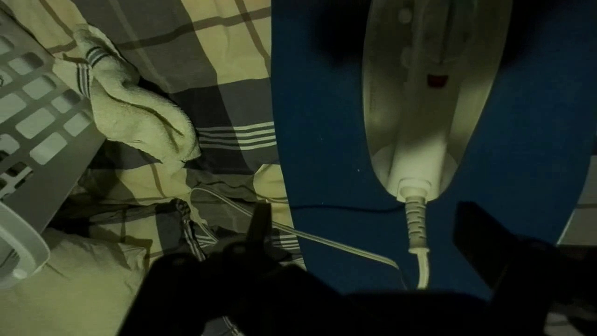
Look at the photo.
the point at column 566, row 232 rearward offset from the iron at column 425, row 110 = 196mm.
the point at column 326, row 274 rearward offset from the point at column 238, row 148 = 107mm.
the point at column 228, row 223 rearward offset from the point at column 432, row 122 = 373mm.
